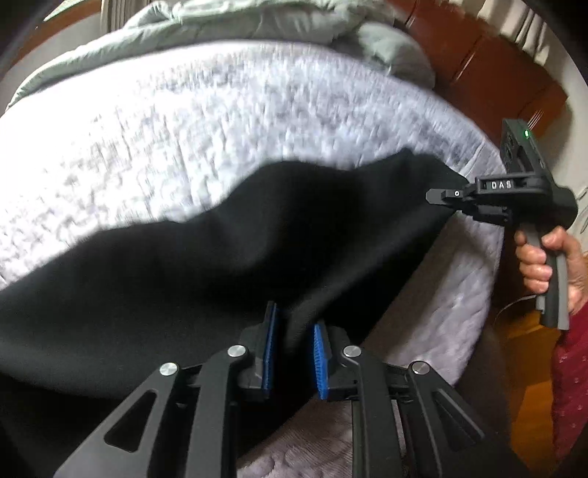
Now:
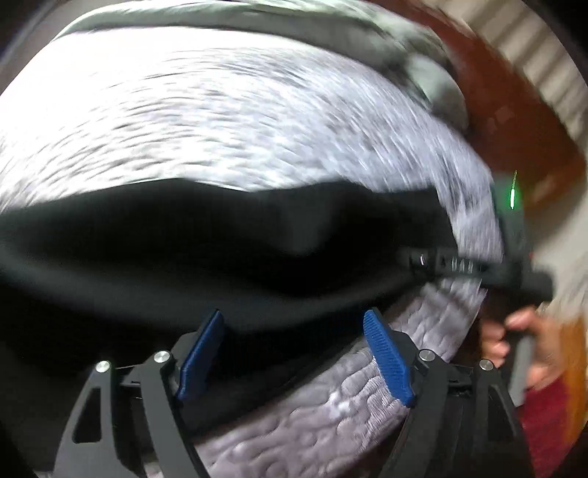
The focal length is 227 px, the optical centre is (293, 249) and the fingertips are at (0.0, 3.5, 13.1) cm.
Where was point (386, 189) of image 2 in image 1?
[351, 166]
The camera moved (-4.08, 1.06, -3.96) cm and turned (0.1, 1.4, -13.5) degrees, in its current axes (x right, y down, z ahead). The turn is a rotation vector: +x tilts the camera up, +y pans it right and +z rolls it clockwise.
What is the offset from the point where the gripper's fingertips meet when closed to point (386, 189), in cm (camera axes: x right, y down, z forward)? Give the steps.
Match in image 1: (351, 166)
Lens distortion: too large to triangulate
Depth: about 29.9 cm
Right of the camera: about 13.4 cm
Down from the camera: about -8.6 cm
From the fingertips = (right, down, depth) - fingertips = (13.4, -8.6, 29.9) - (0.0, 3.5, 13.1) = (13.4, -12.1, 16.8) cm
Would closing now pinch that exact spot? no
